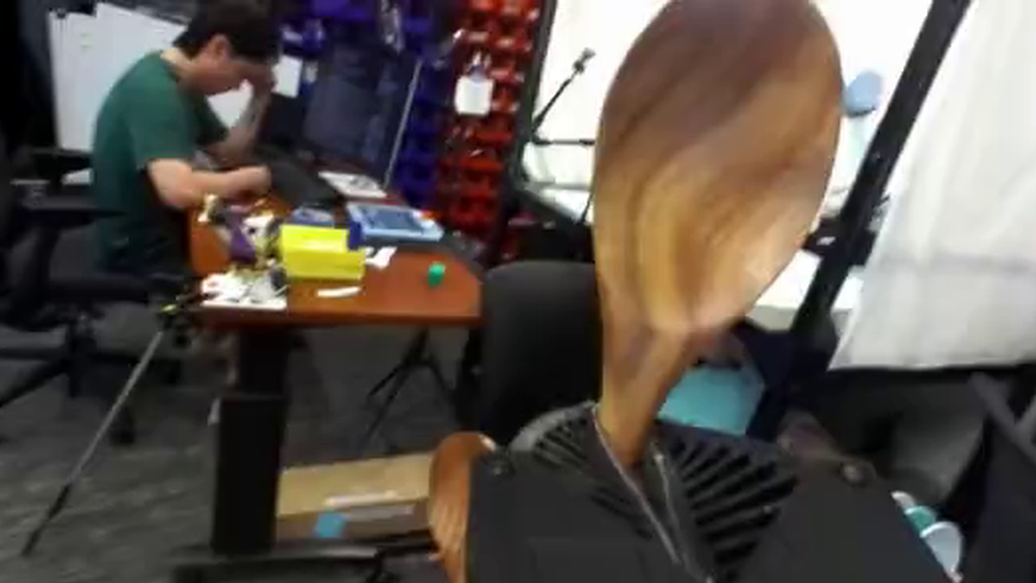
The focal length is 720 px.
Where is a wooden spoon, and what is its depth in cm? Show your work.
Location: (718, 137)
Opposite edges: (596, 233), (805, 233)
Size in the image = 805 − 596 = 209 px
Actual size ≈ 5.3 cm
Distance = focal length × actual size / size in the image = 720 × 5.3 / 209 = 18.3 cm
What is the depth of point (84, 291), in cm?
200.3
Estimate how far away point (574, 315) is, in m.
1.587
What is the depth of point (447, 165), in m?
3.826
